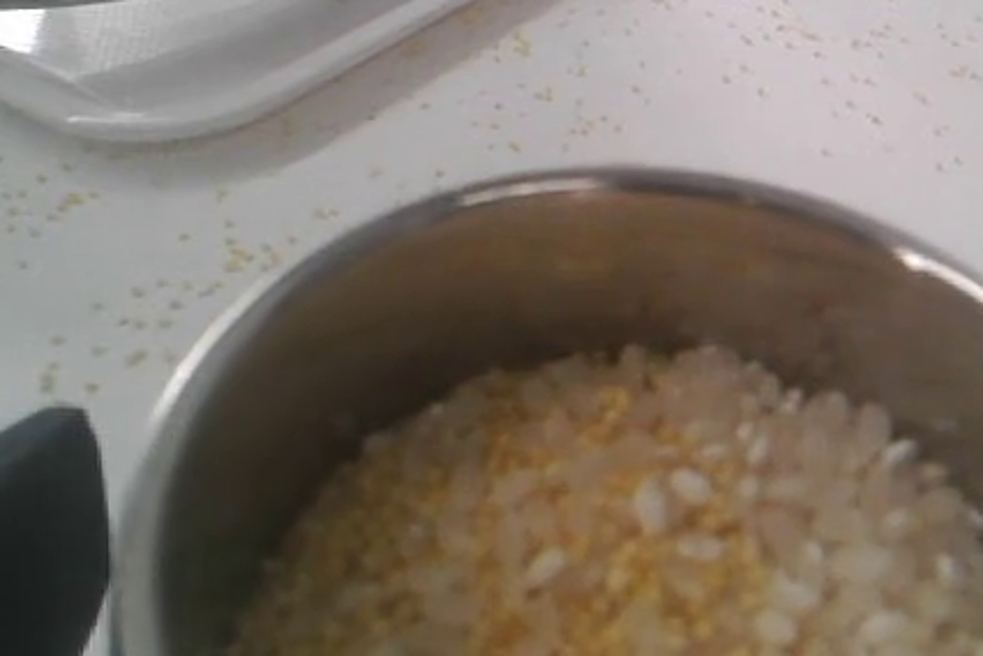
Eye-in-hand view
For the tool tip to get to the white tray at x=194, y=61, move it 8.4 cm left, 1.1 cm up and 15.9 cm forward.
